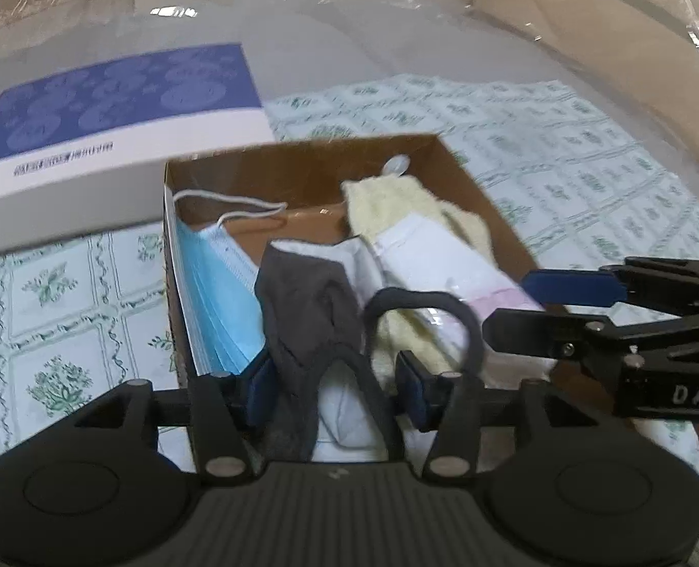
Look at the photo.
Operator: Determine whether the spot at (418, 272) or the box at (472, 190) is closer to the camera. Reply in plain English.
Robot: The spot at (418, 272), by the look of it.
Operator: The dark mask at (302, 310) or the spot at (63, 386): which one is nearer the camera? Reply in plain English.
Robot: Going with the dark mask at (302, 310).
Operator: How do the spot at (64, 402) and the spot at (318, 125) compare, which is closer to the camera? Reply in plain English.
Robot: The spot at (64, 402), I think.
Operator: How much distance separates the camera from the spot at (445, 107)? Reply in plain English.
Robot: Approximately 45.2cm.
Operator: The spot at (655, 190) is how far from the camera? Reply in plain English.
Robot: Estimated at 48.4cm.
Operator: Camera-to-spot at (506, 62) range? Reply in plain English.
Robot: It's 70.6cm away.
